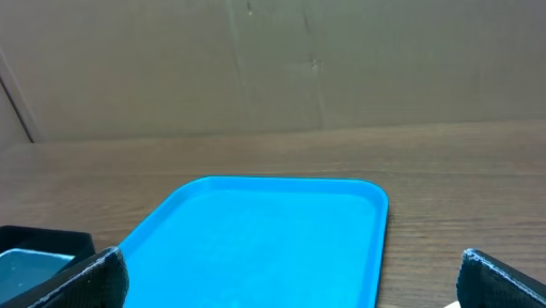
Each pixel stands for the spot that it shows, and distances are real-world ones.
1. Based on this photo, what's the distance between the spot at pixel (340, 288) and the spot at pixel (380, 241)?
approximately 0.061 meters
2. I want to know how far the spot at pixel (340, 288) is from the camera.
approximately 0.311 meters
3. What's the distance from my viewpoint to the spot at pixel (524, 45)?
approximately 0.472 meters
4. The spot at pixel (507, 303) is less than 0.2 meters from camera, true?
yes
